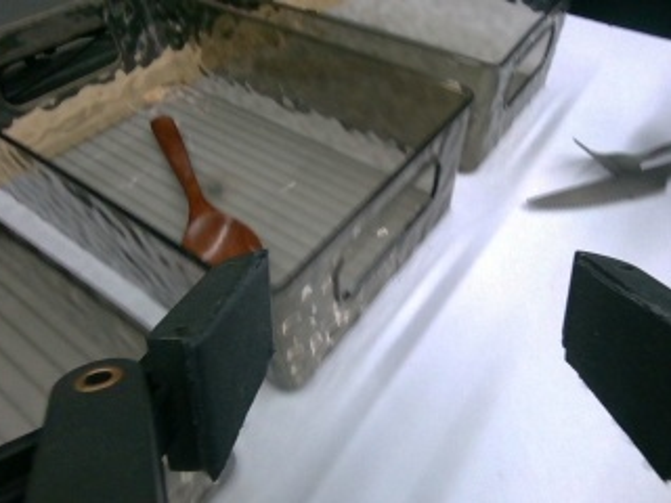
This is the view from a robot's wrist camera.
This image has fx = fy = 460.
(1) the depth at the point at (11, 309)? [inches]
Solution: 9.5in, roughly.
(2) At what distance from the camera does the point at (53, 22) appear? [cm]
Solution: About 29.7cm.
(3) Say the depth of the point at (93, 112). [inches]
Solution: Estimated at 13.2in.
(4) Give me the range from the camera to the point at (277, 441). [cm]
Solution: The point at (277, 441) sits about 19.3cm away.
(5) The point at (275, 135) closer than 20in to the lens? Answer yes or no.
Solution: Yes.
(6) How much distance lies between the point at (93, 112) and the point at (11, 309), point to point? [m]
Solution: 0.157m or so.
